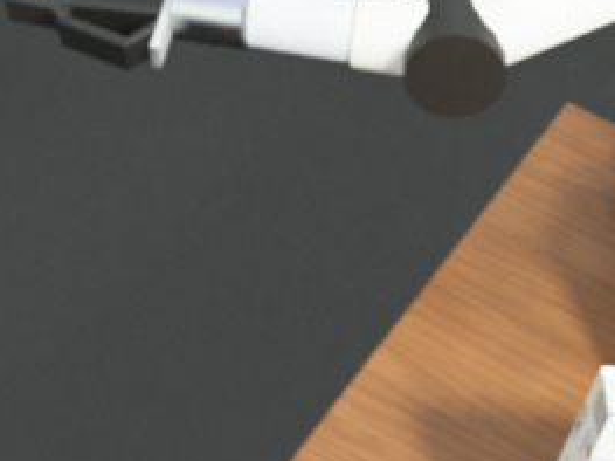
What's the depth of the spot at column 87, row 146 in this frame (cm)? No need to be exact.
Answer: 223
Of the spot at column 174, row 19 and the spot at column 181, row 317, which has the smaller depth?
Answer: spot at column 174, row 19
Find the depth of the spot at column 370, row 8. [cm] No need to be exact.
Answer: 102
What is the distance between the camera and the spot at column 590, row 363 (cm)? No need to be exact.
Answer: 102
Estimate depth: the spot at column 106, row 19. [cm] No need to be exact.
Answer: 104
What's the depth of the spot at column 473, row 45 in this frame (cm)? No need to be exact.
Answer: 99
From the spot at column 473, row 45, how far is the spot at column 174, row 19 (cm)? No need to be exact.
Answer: 21
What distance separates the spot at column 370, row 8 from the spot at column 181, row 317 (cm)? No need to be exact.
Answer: 106
